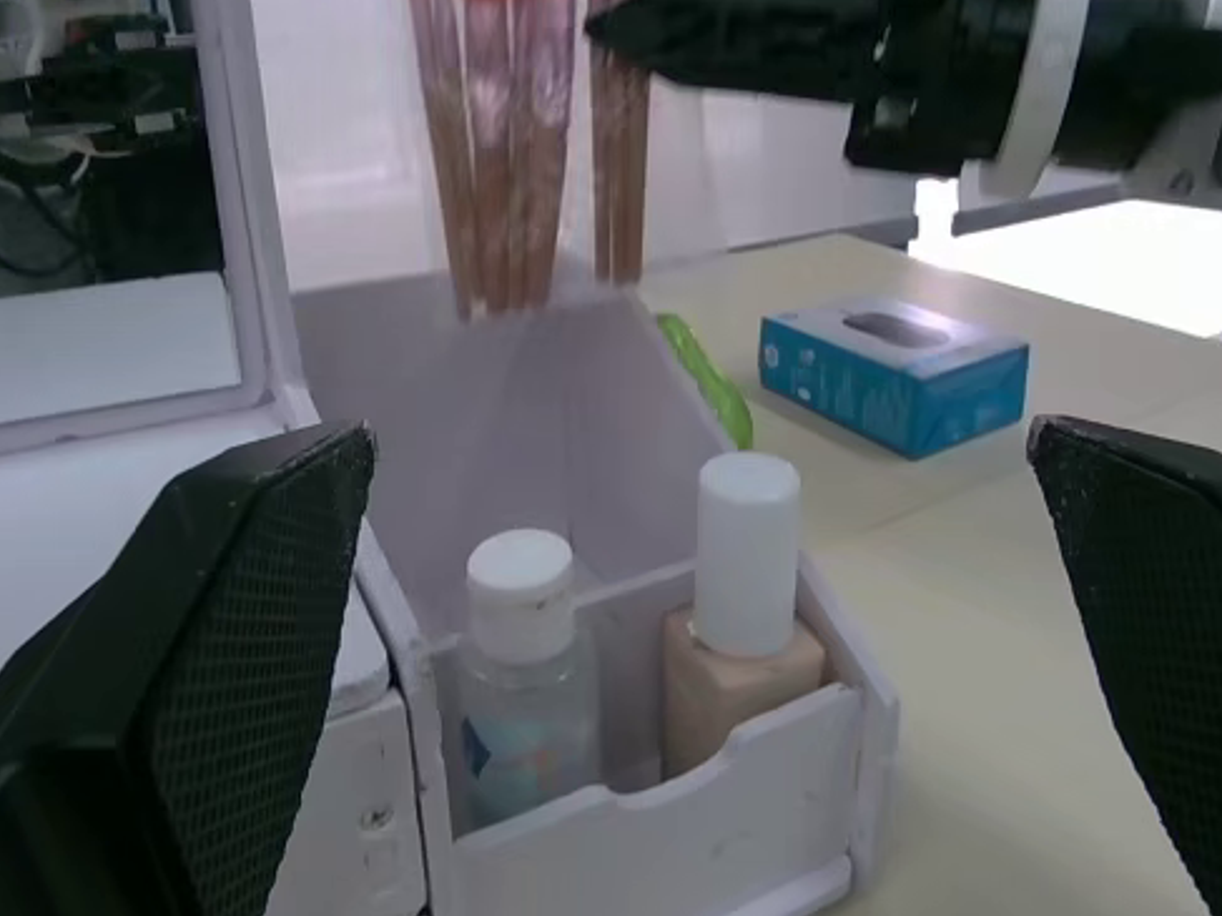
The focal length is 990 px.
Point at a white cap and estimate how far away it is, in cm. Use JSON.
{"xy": [749, 513], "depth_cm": 23.4}
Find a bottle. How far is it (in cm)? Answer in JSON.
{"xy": [530, 688], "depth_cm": 21.7}
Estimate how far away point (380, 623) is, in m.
0.18
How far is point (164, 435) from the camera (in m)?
0.26
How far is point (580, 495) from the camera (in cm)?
34.5
